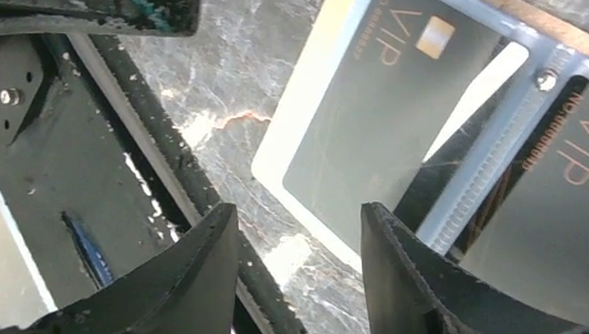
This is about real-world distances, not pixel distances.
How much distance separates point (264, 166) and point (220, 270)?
0.116 m

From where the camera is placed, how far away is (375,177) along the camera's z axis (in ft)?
0.626

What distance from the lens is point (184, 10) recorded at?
4.28 inches

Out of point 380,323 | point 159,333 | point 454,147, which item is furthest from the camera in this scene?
point 454,147

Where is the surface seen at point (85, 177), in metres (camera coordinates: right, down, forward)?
(-0.112, 0.006, 0.299)

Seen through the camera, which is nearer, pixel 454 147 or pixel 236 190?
pixel 454 147

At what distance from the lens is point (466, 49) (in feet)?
0.538

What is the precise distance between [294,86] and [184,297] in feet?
0.448

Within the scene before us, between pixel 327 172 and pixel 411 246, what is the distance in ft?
0.317

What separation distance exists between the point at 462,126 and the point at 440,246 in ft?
0.126

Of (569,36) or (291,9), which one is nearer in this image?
(569,36)

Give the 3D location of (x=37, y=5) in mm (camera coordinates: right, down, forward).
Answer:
(-47, -30, 102)

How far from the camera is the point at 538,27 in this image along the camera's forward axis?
0.508 ft

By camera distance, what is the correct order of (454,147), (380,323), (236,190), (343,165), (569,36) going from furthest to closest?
(236,190), (343,165), (454,147), (569,36), (380,323)

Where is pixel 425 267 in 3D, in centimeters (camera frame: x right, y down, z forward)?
(2.3, 1.7, 9.6)

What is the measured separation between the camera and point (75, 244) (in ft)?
1.001

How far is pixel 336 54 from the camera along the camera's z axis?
19.5cm

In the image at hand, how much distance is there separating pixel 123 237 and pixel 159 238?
0.027m

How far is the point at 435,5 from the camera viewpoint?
0.550ft

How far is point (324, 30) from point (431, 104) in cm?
5.1

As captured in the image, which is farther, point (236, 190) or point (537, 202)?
point (236, 190)

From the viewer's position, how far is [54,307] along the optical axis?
1.087ft

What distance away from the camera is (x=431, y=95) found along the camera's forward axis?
174mm
